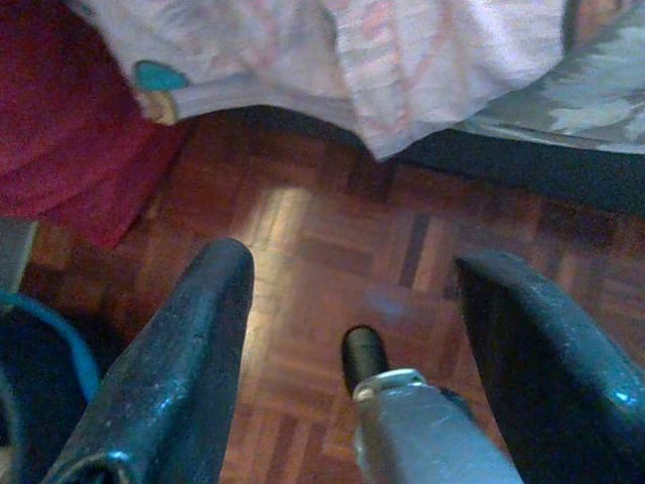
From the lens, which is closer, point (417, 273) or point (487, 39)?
point (487, 39)

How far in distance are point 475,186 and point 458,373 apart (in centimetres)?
30.5

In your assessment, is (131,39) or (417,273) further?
(417,273)

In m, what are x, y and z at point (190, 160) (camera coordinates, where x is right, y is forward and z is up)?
(-0.222, 0.680, 0.137)

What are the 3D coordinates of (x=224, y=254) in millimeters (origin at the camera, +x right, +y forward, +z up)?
(-21, 88, -2)

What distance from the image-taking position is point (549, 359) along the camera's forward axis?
64 mm

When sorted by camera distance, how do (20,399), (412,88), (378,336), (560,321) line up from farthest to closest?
1. (378,336)
2. (20,399)
3. (412,88)
4. (560,321)

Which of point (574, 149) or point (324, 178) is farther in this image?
point (324, 178)

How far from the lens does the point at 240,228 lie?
2.224 feet

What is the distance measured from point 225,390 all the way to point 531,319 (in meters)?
0.054

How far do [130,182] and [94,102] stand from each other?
14.7 centimetres

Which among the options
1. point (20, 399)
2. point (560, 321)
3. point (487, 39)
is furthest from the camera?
point (20, 399)

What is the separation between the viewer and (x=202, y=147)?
2.231ft

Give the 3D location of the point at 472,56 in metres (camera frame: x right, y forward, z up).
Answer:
(0.100, 0.277, 0.126)

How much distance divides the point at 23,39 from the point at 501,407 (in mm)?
510

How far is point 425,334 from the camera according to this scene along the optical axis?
66.6 cm

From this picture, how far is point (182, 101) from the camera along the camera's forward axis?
412 millimetres

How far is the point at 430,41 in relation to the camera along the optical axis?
276 millimetres

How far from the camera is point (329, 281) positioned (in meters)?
0.672

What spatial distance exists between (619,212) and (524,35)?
0.516 meters

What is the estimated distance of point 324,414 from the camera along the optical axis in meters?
0.660

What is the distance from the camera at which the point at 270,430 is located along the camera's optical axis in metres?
0.661
